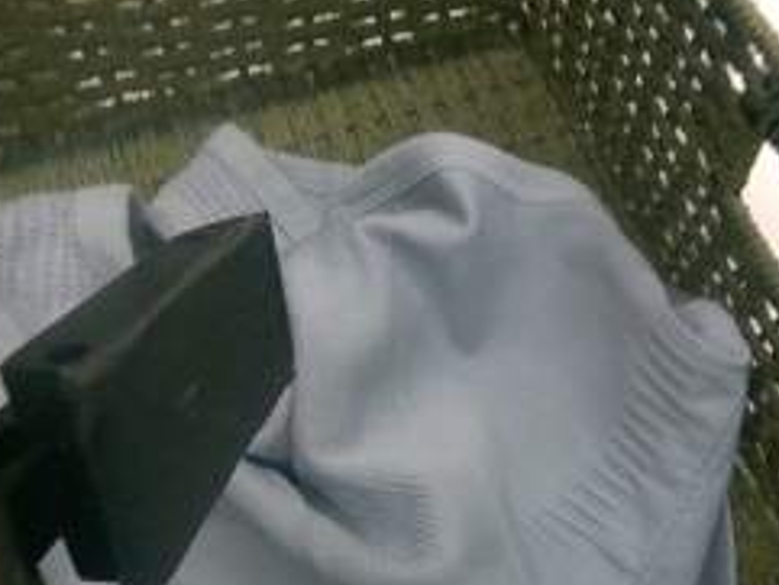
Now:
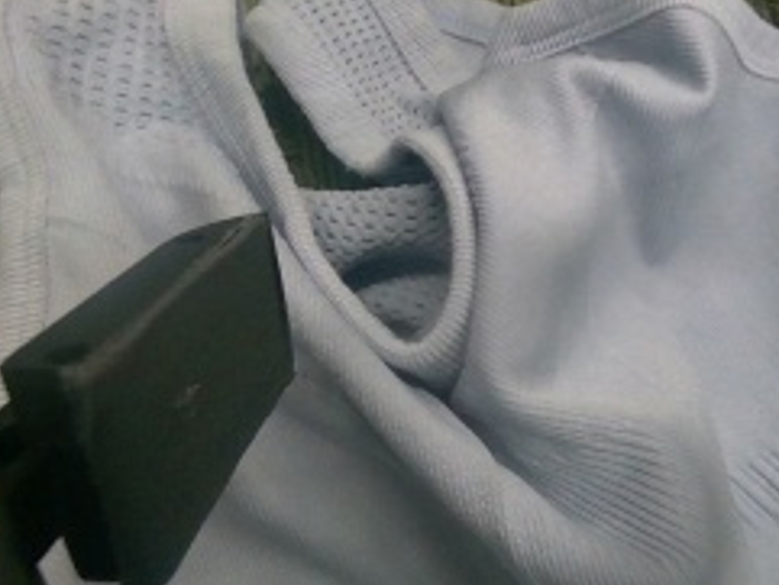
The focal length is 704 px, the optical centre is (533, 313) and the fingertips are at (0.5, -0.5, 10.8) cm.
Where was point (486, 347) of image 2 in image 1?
[303, 431]
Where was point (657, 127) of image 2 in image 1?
[439, 256]
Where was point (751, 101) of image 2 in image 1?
[527, 221]
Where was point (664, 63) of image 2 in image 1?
[445, 208]
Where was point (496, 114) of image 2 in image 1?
[312, 265]
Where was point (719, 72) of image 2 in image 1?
[480, 210]
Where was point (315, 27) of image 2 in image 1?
[199, 207]
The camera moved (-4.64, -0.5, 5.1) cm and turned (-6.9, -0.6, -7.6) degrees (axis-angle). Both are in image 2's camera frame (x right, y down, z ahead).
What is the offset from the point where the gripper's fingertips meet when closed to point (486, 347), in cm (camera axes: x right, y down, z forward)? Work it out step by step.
Match in image 1: (303, 431)
Lens distortion: small
With the camera's turn undone = (303, 431) rotated by (6.9, 0.6, 7.6) degrees = (306, 315)
Shift in x = 306 - 486 = -180 px
Pixels from centre = 306 - 533 = -227 px
Depth = (focal length * move right - pixels from centre * move ahead) / shift = (704 * (-4.64) - (-227) * 5.1) / (-180) = (-3266.56 - (-1157.7)) / (-180) = -2108.86 / (-180) = 11.7 cm
Right of the camera = (x - centre x) * depth / focal length = (486 - 533) * 11.7 / 704 = -0.8 cm
Down from the camera = (y - centre y) * depth / focal length = (347 - 313) * 11.7 / 704 = 0.6 cm
Offset = (right, down, depth) - fingertips = (-0.8, 0.6, 11.7) - (0.5, -0.5, 10.8) = (-1.3, 1.1, 0.9) cm
Between the fingers? maybe
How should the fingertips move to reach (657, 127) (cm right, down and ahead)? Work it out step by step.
Match in image 1: (439, 256)
Lens distortion: small
With the camera's turn undone = (439, 256) rotated by (6.9, 0.6, 7.6) degrees = (459, 158)
Shift in x = 459 - 657 = -198 px
Pixels from centre = 459 - 533 = -74 px
Depth = (focal length * move right - pixels from centre * move ahead) / shift = (704 * (-4.64) - (-74) * 5.1) / (-198) = (-3266.56 - (-377.4)) / (-198) = -2889.16 / (-198) = 14.6 cm
Right of the camera = (x - centre x) * depth / focal length = (657 - 533) * 14.6 / 704 = 2.6 cm
Down from the camera = (y - centre y) * depth / focal length = (127 - 313) * 14.6 / 704 = -3.9 cm
Offset = (right, down, depth) - fingertips = (2.6, -3.9, 14.6) - (0.5, -0.5, 10.8) = (2.1, -3.4, 3.8) cm
Between the fingers? no
